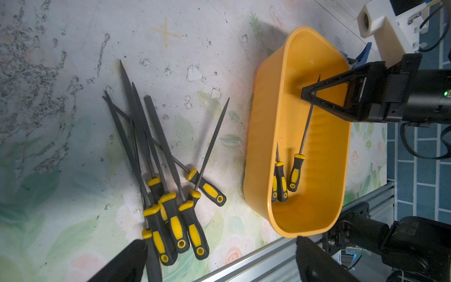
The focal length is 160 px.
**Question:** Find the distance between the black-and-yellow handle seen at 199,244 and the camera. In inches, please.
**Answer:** 6.7

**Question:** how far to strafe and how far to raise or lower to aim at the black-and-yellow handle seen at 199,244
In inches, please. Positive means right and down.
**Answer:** (-0.9, 3.0)

